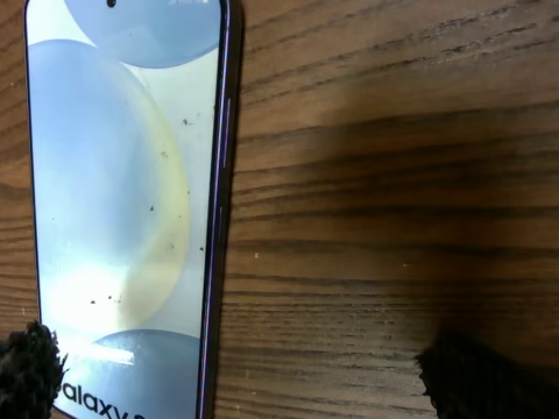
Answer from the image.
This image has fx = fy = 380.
[request] Who's farther from the camera here, pixel (41, 149) or pixel (433, 58)?
[reply] pixel (41, 149)
[request] pixel (234, 125) further than 200 millimetres from cam
Reply YES or NO.
[reply] NO
[request] What's the camera depth reading for pixel (339, 279), in mm?
[reply] approx. 107 millimetres
[request] How far does pixel (532, 16) lie from the point of view of this shot, in mm?
[reply] approx. 82 millimetres
